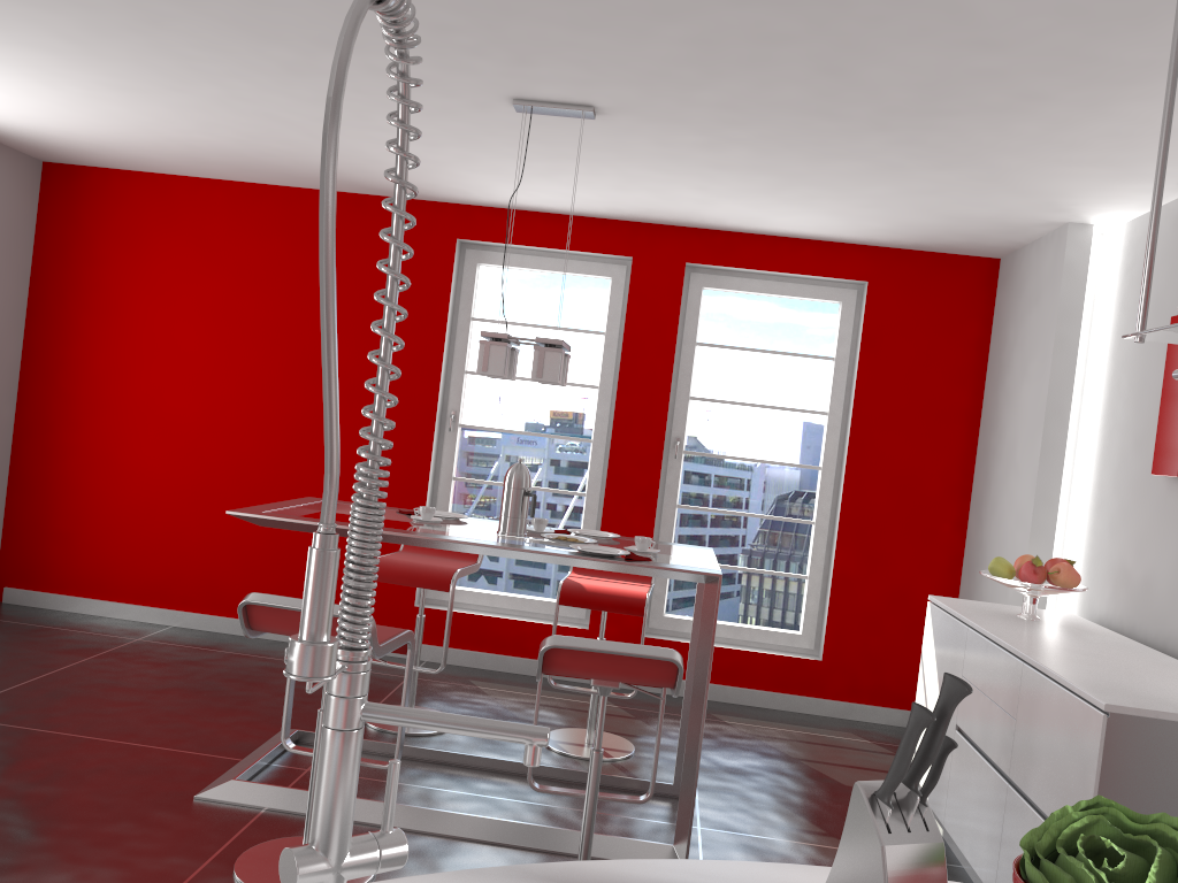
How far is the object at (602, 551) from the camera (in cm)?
352.8
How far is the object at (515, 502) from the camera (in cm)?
379.2
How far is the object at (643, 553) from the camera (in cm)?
370.3
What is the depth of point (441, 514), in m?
4.085
